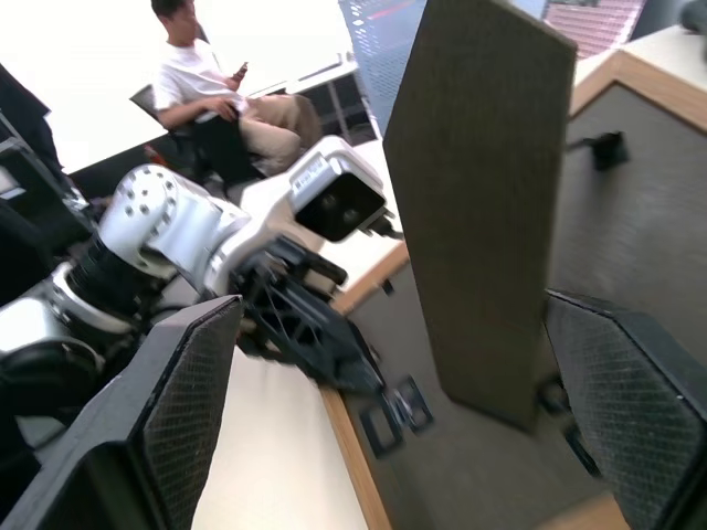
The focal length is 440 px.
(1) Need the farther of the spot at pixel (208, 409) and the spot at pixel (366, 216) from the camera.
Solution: spot at pixel (366, 216)
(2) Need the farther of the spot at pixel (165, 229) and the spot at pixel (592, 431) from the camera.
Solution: spot at pixel (165, 229)
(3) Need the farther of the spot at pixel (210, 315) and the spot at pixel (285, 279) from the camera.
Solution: spot at pixel (285, 279)
